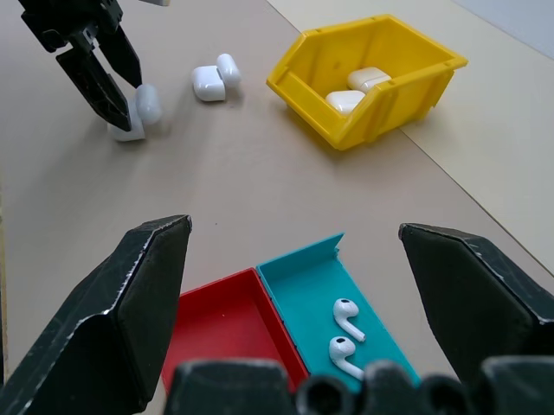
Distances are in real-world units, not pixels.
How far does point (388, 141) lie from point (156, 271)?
33.3 centimetres

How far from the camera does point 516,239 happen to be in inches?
11.50

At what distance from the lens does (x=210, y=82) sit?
1.177 ft

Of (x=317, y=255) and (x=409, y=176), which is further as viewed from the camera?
(x=409, y=176)

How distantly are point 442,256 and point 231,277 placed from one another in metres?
0.148

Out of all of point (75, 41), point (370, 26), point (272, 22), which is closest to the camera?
point (75, 41)

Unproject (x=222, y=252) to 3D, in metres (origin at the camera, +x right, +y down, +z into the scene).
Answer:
(-0.037, 0.034, 0.251)

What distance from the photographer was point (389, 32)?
0.392m

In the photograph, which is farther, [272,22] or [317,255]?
[272,22]

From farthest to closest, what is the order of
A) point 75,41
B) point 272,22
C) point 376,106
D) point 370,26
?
1. point 272,22
2. point 370,26
3. point 376,106
4. point 75,41

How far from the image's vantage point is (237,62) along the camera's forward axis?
42.2 cm

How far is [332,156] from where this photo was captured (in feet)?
1.100

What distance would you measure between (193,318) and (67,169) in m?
0.174

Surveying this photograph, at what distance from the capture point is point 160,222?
8.8cm

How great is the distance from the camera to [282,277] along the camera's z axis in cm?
24.0

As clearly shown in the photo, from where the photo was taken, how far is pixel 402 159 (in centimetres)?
34.3

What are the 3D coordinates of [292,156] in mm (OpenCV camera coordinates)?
(18, -47, 328)

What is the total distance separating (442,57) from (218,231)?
0.298 meters

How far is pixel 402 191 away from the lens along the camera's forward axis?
1.033ft

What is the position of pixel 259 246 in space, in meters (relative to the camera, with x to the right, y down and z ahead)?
(-0.011, 0.031, 0.258)

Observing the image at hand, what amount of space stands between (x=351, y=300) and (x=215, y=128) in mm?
210

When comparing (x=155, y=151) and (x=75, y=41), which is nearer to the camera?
(x=75, y=41)

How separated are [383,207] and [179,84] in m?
0.258
